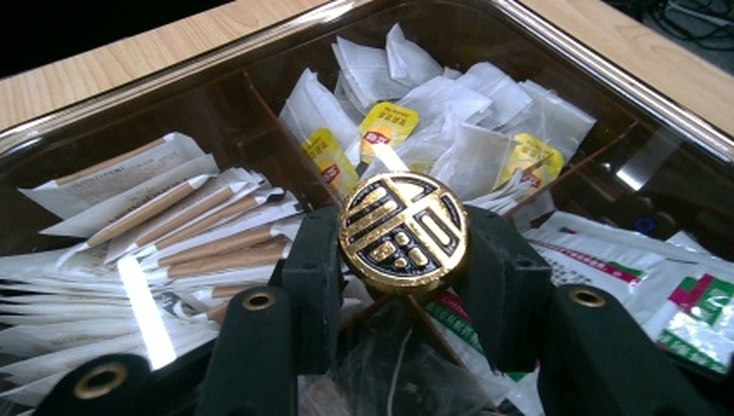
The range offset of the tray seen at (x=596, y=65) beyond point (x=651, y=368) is 11.2 cm.
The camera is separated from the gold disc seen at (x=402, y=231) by 9.1 cm.
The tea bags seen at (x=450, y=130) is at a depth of 15.7 cm.
